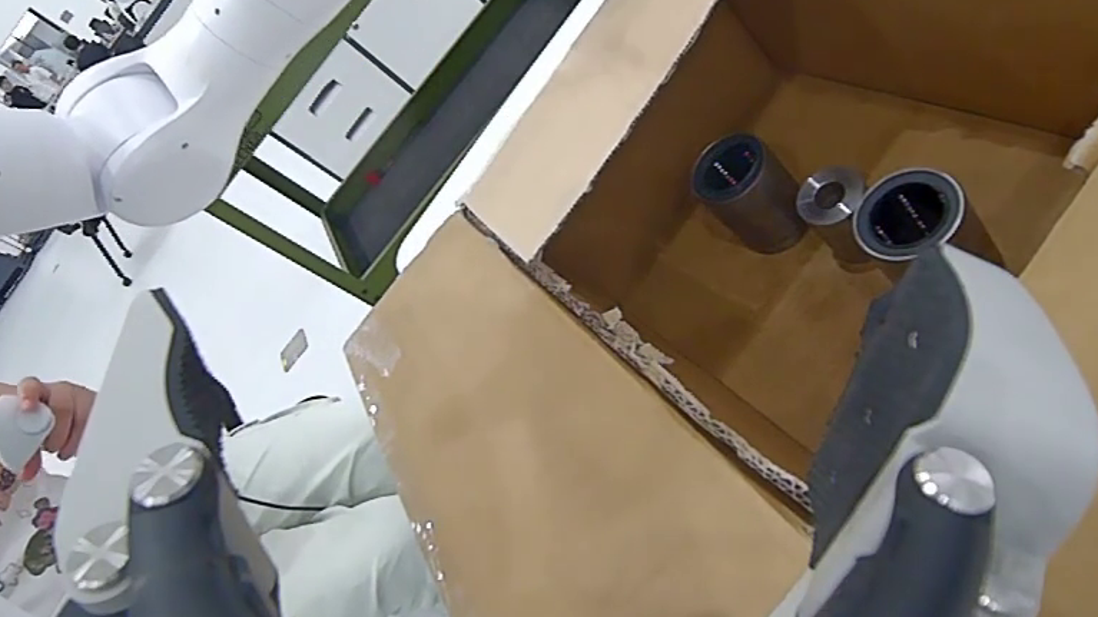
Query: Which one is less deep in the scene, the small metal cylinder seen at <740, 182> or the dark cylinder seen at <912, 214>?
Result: The dark cylinder is closest.
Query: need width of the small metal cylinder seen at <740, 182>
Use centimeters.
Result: Somewhere near 5.1 centimeters.
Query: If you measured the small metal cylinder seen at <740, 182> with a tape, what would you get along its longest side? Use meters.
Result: I make the small metal cylinder seen at <740, 182> about 0.082 meters.
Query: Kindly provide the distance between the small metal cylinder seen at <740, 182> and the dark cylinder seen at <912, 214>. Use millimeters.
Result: I'd say 120 millimeters.
